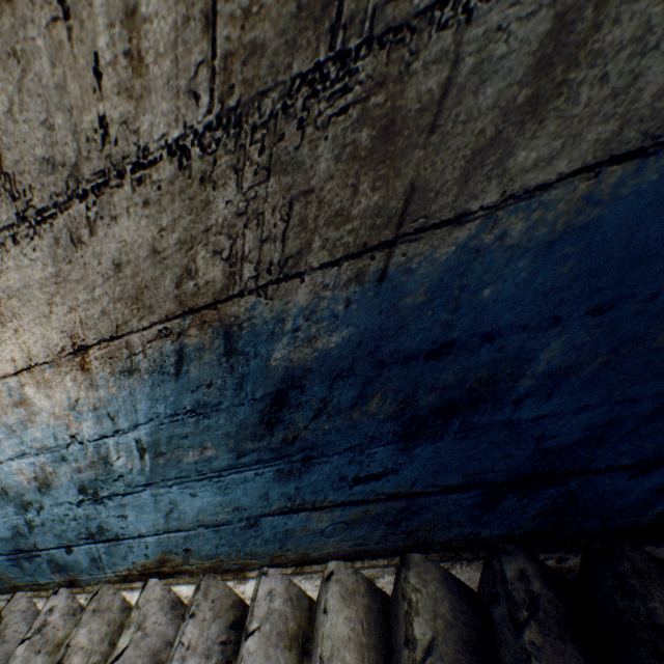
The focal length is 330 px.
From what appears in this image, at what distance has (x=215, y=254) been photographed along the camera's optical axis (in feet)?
2.14

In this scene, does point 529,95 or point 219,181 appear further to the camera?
point 219,181

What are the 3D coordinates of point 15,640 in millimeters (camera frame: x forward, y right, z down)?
(1646, -1571, 1530)

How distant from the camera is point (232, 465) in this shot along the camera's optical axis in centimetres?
102

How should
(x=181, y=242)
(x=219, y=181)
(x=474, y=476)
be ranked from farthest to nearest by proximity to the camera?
1. (x=474, y=476)
2. (x=181, y=242)
3. (x=219, y=181)

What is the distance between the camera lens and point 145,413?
925 millimetres

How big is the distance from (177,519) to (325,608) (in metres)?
0.62

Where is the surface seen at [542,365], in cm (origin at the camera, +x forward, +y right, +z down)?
(73, 46, 7)

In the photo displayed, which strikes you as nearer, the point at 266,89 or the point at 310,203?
the point at 266,89

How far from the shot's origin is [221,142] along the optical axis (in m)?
0.54

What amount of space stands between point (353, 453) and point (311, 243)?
615 mm

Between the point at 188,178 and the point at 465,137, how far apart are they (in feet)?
1.52

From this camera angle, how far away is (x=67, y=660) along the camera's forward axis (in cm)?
140

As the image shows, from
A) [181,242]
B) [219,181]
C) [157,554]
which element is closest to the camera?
[219,181]

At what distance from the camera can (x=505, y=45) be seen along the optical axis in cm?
45

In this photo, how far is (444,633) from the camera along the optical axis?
3.41 ft

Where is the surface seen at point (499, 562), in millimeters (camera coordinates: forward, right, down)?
(1104, 557, 767)

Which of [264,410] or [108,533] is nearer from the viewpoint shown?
[264,410]

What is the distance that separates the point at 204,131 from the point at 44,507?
1.53 metres

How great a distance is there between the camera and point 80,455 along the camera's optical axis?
1.06m

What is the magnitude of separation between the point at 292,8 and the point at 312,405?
0.74 meters

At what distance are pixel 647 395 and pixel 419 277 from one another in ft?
2.00

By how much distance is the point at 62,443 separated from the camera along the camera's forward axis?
40.7 inches
